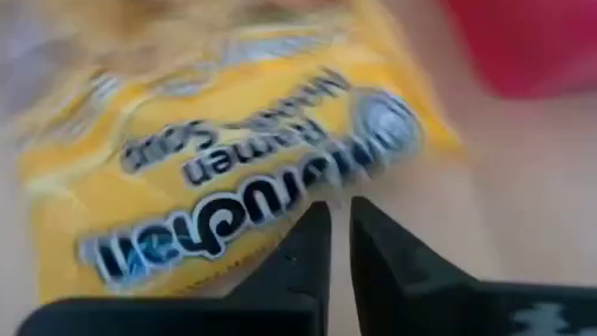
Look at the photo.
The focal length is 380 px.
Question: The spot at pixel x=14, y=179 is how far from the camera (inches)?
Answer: 4.8 in

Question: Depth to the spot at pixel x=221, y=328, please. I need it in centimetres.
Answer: 3.6 cm

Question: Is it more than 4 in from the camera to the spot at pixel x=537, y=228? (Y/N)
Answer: Y

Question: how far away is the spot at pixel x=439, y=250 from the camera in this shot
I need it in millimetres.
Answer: 138 mm

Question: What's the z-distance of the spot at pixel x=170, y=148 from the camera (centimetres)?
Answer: 9.8 cm

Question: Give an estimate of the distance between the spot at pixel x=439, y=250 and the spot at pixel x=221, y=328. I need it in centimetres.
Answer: 11.7 cm

